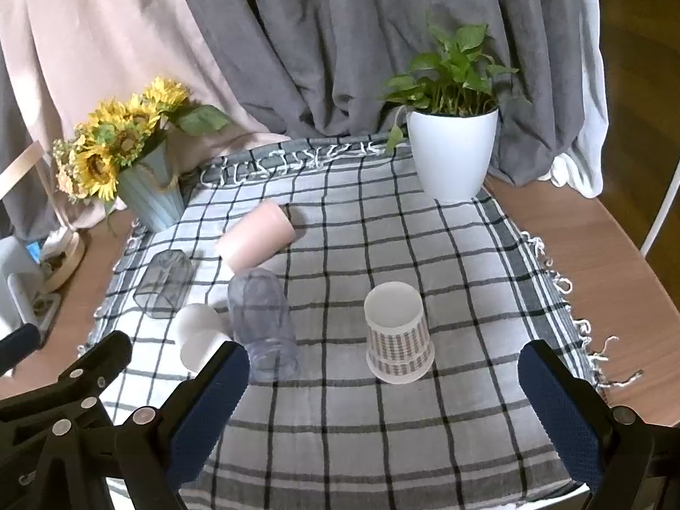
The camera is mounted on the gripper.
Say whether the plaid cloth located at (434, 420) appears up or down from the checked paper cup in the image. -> down
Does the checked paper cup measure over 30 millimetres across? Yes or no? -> yes
